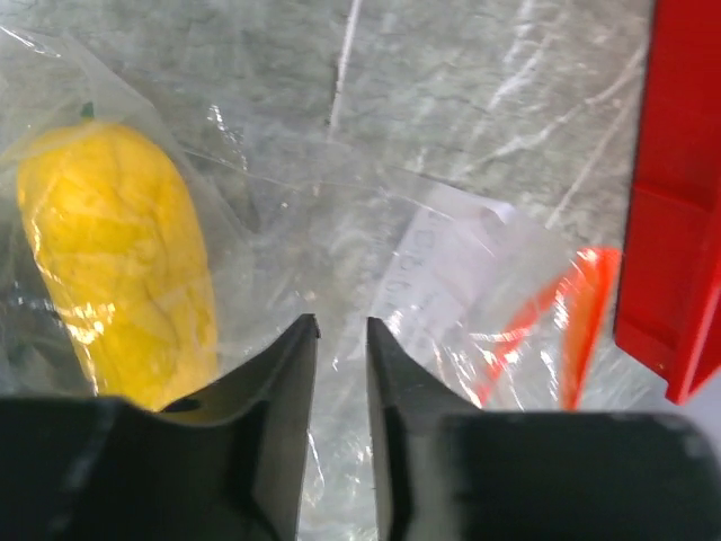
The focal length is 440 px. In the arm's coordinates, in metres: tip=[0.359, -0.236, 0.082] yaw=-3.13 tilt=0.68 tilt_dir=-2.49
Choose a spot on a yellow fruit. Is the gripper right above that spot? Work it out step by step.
Yellow fruit: pixel (110, 225)
Going straight down, the gripper lands at: (266, 252)
Error right in the image ≈ -0.059 m
Error up in the image ≈ 0.039 m
Image right, in the arm's axes = (cos(yaw), sin(yaw)) = (cos(-3.13), sin(-3.13)) = (-1.000, -0.012)
Image up, in the arm's axes = (-sin(yaw), cos(yaw)) = (0.012, -1.000)
Move = error right · image right + error up · image up = -0.059 · (-1.000, -0.012) + 0.039 · (0.012, -1.000) = (0.059, -0.038) m
New position = tip + move = (0.359, -0.236) + (0.059, -0.038) = (0.418, -0.274) m
Length of the move = √(0.059² + (-0.038)²) = 0.070 m
Lined up (within 0.02 m)? 0.070 ≥ 0.02, so no
